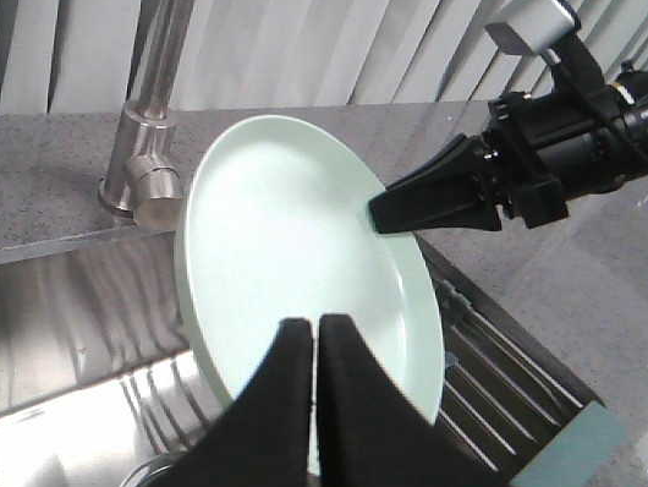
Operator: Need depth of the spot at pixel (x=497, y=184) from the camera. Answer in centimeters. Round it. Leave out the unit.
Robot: 33
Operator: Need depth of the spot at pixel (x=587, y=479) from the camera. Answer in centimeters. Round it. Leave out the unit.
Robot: 48
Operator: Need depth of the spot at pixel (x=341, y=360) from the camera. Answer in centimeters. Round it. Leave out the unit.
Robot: 10
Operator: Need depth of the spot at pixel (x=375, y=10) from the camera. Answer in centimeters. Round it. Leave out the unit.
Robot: 79
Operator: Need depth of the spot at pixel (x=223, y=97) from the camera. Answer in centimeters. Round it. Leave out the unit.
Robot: 72
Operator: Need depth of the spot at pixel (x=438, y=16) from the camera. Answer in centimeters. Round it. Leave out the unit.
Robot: 89
